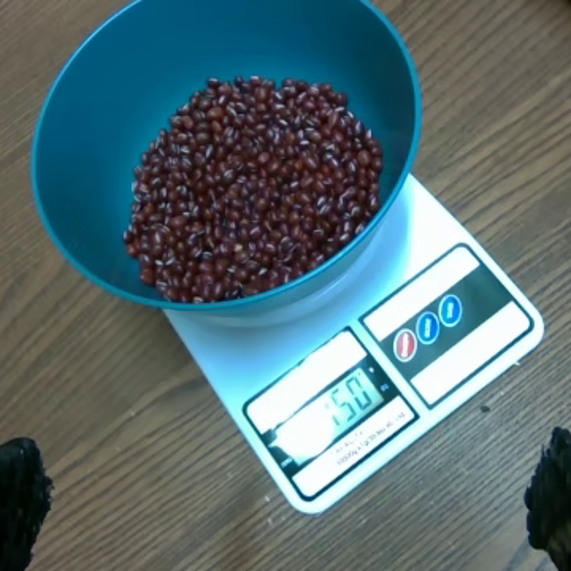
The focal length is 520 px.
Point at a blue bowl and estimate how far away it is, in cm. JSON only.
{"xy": [172, 42], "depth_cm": 25.8}
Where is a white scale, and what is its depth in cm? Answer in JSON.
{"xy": [348, 370], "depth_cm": 25.5}
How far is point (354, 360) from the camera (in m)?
0.26
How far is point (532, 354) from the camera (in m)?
0.26
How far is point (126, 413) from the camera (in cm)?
28.5
